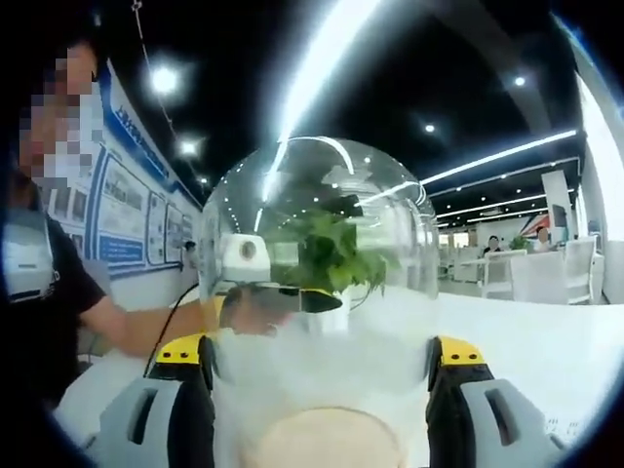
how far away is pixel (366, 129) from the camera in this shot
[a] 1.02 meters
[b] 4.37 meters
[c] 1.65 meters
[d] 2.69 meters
[d]
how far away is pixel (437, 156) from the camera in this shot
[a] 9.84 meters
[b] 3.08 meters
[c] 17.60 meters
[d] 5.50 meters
[b]
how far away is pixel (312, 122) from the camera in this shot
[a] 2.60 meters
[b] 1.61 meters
[a]
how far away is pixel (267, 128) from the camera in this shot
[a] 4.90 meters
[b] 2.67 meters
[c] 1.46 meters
[b]
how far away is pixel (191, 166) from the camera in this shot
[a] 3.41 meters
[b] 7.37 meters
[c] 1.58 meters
[a]
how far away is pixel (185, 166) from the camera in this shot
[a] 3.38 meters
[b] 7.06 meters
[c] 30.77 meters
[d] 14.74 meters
[a]
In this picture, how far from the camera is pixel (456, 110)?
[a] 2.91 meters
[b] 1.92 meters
[b]
